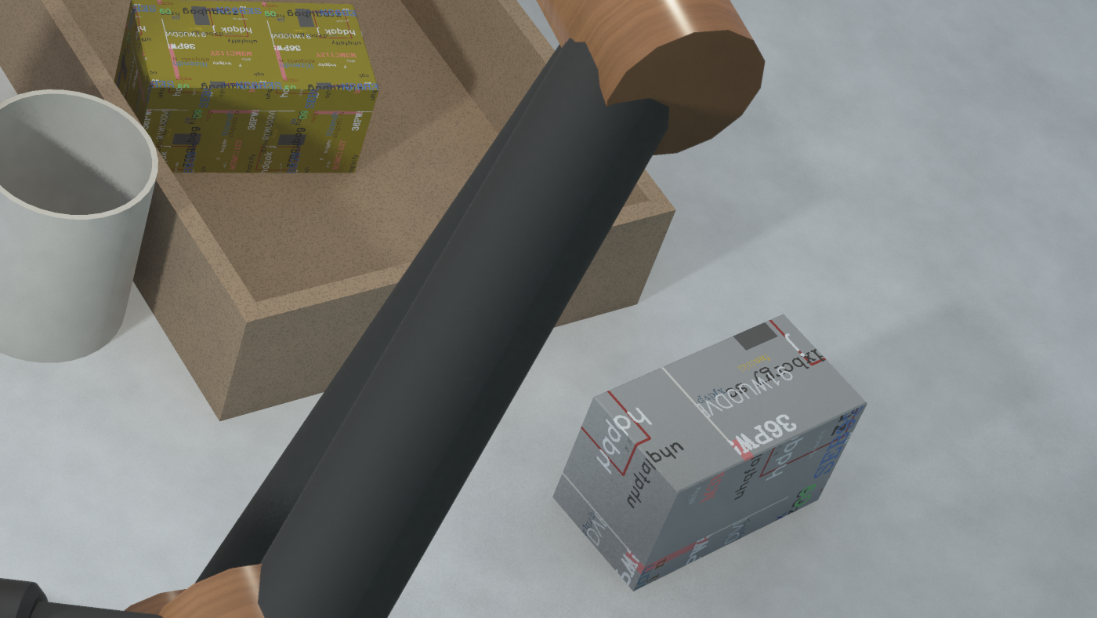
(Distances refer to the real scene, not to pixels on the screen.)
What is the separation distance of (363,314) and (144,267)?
0.404ft

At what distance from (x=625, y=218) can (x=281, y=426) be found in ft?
0.703

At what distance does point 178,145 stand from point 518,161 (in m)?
0.692

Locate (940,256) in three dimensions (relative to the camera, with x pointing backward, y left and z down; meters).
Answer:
(-1.697, -0.228, -0.030)

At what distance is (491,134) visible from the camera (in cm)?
166.4

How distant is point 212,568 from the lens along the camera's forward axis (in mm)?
1071

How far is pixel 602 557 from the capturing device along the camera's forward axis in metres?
1.475

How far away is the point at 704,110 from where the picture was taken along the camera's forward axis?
0.916 meters

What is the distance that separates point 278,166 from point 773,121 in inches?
12.59

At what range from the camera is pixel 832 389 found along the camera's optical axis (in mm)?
1483

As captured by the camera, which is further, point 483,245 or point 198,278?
point 198,278

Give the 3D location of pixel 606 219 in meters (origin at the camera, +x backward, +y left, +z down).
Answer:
(-0.902, -0.018, -0.028)

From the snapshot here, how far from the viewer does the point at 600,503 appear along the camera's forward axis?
4.794 ft

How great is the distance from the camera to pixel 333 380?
1019 millimetres

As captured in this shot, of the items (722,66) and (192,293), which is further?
(192,293)

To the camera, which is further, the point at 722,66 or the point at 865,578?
the point at 865,578

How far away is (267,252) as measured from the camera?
5.100 ft
